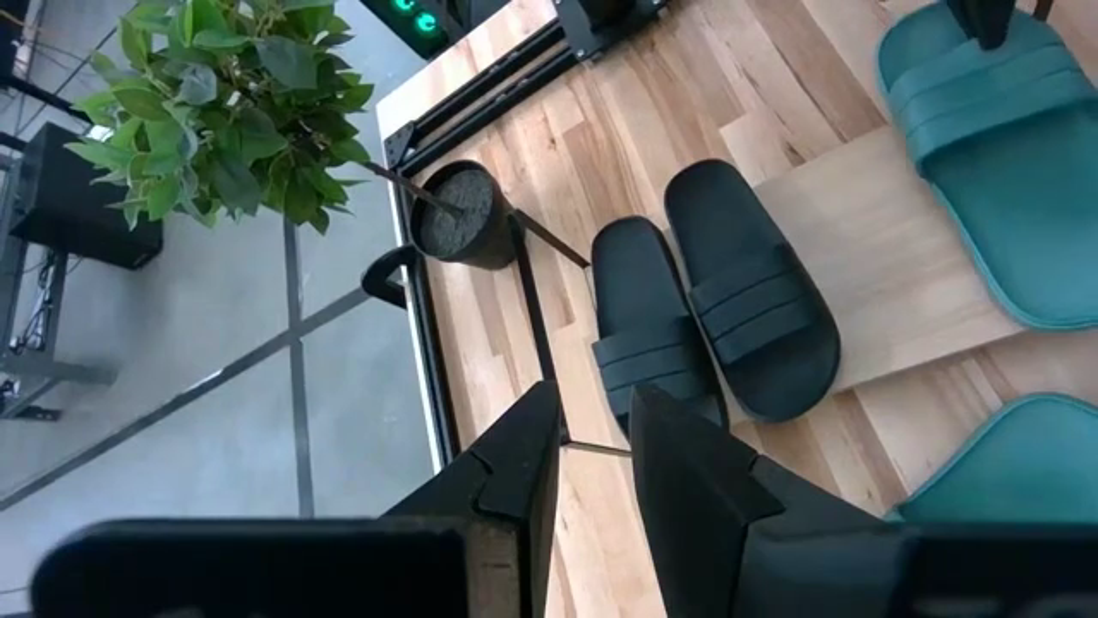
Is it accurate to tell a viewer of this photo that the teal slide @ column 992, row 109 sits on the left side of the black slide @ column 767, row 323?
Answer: no
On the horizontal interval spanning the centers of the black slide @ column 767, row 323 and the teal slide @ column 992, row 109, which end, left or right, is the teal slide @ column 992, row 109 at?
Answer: right
